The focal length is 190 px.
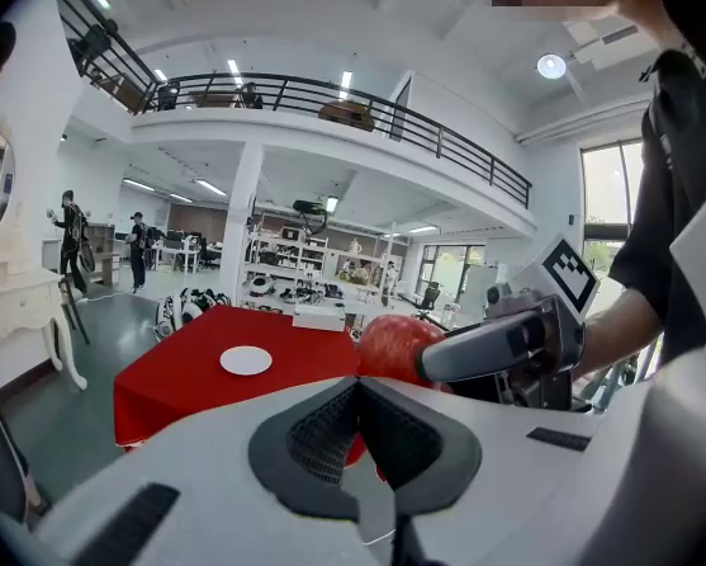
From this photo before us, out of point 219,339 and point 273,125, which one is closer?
point 219,339

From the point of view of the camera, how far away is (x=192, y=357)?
0.46m

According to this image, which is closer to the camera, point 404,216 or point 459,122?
point 459,122

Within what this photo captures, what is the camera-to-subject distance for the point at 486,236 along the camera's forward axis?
14.448 ft

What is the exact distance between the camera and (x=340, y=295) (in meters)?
3.61

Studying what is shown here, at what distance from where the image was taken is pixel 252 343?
641 millimetres

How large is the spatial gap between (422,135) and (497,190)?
5.382 ft

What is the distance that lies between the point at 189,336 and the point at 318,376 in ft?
1.59

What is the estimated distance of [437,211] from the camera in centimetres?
386.6

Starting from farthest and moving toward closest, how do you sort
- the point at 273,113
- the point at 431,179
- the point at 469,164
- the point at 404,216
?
the point at 404,216 → the point at 469,164 → the point at 431,179 → the point at 273,113

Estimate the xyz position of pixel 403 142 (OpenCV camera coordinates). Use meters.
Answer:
(0.812, -2.267, 2.627)

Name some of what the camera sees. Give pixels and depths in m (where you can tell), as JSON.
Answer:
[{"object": "apple", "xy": [396, 345]}, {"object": "white plate", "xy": [246, 359], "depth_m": 0.527}]

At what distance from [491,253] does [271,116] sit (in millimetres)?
5432

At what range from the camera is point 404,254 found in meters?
6.10

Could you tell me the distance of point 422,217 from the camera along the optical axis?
14.686ft

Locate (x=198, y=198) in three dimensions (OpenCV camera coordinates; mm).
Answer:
(-5561, -3027, 5467)

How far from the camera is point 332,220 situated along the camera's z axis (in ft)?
8.18

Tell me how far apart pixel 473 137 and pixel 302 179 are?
372.6 cm
